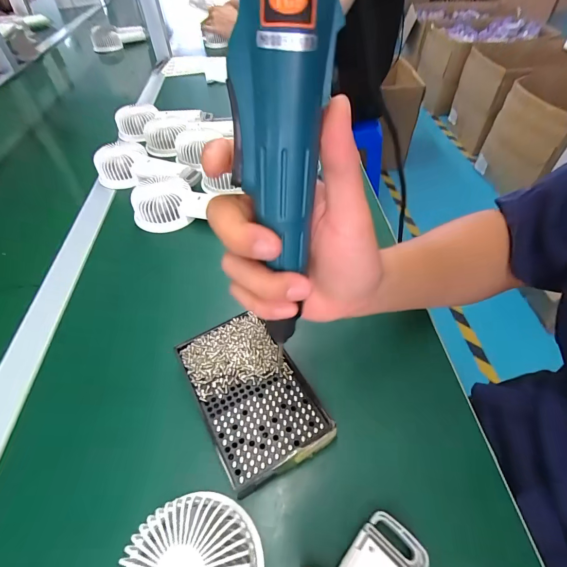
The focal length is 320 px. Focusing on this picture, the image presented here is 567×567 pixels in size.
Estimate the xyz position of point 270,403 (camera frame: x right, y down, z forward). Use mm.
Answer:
(-11, 102, 275)

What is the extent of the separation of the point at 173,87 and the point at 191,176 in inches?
20.13

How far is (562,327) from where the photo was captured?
0.987ft

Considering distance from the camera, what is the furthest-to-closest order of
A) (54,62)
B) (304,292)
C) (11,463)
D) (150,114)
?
(54,62), (150,114), (11,463), (304,292)

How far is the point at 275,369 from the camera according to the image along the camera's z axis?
11.55 inches

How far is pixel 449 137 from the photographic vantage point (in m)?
2.005

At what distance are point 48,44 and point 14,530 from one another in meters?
1.631

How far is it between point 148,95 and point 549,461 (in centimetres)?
105.2

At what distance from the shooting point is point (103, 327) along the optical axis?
362 mm

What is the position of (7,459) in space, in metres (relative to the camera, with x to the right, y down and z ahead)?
(-0.243, 0.155, 0.286)

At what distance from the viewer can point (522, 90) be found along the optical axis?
4.719 feet

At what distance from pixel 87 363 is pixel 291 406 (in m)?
0.227

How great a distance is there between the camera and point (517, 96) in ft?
4.705

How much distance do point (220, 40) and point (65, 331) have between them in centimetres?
97.2

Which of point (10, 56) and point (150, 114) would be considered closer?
point (150, 114)

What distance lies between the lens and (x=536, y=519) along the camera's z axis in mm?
279

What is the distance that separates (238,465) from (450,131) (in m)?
2.341

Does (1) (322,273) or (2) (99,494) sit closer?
(1) (322,273)

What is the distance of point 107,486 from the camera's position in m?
0.296

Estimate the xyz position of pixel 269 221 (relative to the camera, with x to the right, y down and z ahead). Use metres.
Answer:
(-0.008, -0.032, 0.170)

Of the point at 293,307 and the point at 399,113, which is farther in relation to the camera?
the point at 399,113

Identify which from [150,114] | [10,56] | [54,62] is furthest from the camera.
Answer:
[54,62]

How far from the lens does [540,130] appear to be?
1.370m
